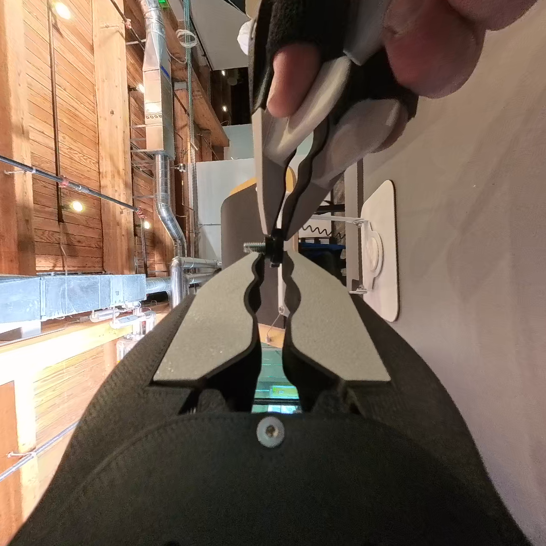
Input: Need the closer of the point at (x=44, y=453) and the point at (x=510, y=119) to the camera.
Output: Checking the point at (x=44, y=453) against the point at (x=510, y=119), the one with less depth is the point at (x=510, y=119).
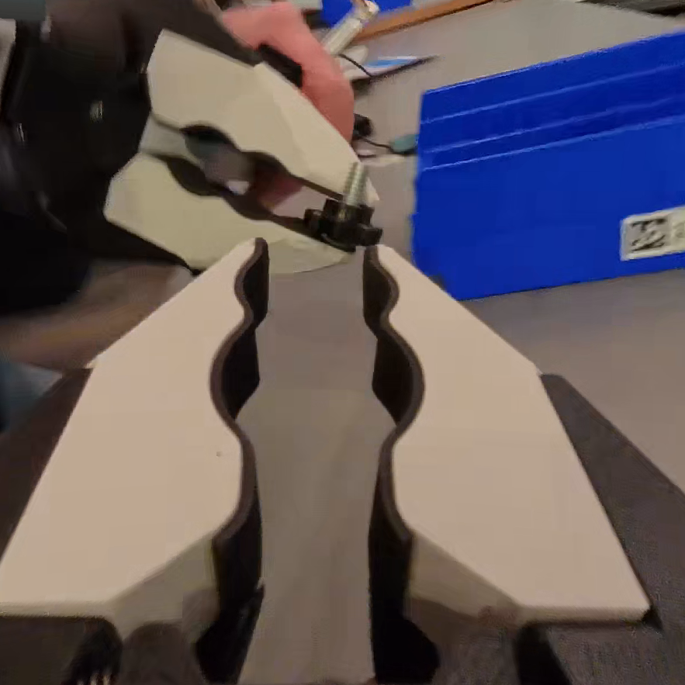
Input: Need the closer of the point at (x=297, y=1) and the point at (x=450, y=330) to the camera.
Output: Checking the point at (x=297, y=1) against the point at (x=450, y=330), the one with less depth is the point at (x=450, y=330).
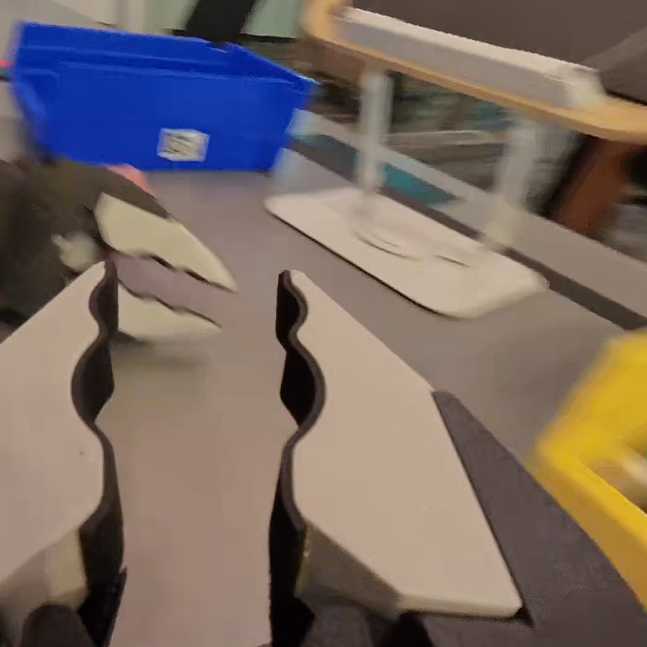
Input: Need the closer of the point at (x=409, y=501) and the point at (x=282, y=305) to the camera.
Output: Checking the point at (x=409, y=501) against the point at (x=282, y=305), the one with less depth is the point at (x=409, y=501).
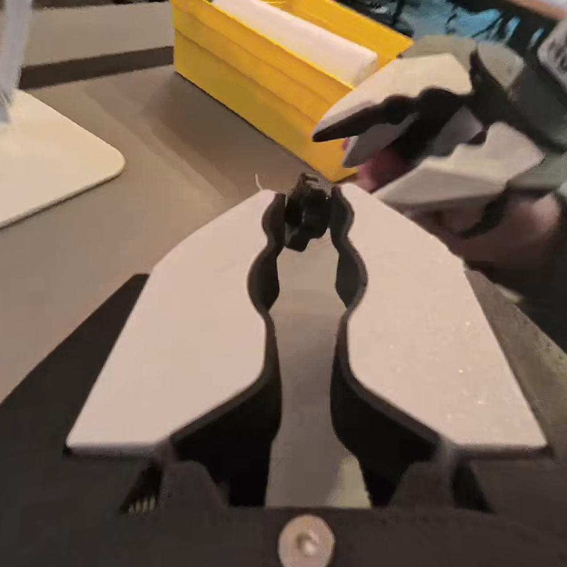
Input: Need the closer of the point at (x=478, y=379) and the point at (x=547, y=120) to the camera.
Output: Checking the point at (x=478, y=379) against the point at (x=547, y=120), the one with less depth is the point at (x=478, y=379).
